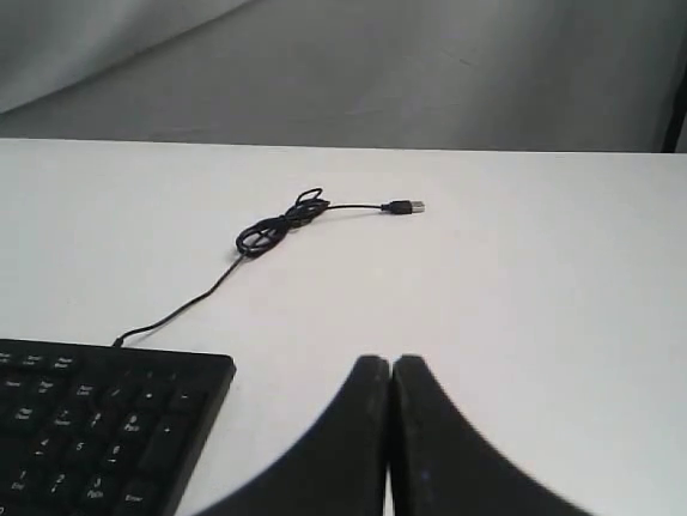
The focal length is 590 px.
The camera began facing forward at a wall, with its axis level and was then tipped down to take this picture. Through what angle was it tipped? 34°.
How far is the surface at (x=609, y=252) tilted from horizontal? 0°.
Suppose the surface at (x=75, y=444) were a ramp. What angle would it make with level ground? 5°.
